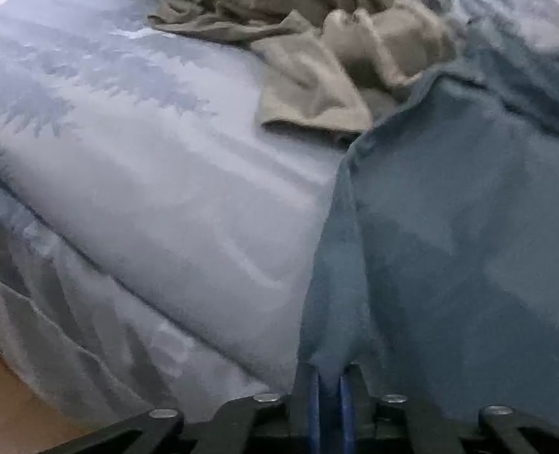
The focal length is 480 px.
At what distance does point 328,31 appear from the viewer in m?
0.359

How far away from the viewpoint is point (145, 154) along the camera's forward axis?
25.3 cm

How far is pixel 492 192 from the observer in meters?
0.270

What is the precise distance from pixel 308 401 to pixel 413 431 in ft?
0.104

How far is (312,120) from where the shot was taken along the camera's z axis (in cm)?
28.8

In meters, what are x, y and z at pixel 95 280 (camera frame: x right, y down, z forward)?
(-0.095, 0.026, 0.231)

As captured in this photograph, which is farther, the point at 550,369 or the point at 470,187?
the point at 470,187

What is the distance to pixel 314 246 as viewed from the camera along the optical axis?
0.750 feet

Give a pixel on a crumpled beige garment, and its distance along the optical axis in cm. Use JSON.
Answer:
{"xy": [311, 17], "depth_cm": 41.4}

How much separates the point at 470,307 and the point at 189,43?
30.7cm

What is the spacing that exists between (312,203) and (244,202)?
3.5 cm

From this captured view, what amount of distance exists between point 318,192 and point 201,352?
0.103m

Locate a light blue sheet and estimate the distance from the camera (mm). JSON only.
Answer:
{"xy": [93, 113], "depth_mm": 272}

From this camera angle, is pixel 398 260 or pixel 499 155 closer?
pixel 398 260

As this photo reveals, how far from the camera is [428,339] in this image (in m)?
0.202

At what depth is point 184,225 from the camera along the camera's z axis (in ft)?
0.746

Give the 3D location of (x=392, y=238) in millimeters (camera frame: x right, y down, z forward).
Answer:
(55, 5, 230)

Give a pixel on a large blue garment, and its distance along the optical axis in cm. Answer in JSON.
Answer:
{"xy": [522, 222], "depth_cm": 27.6}

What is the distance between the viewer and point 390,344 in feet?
0.647

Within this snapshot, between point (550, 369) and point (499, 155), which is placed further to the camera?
point (499, 155)
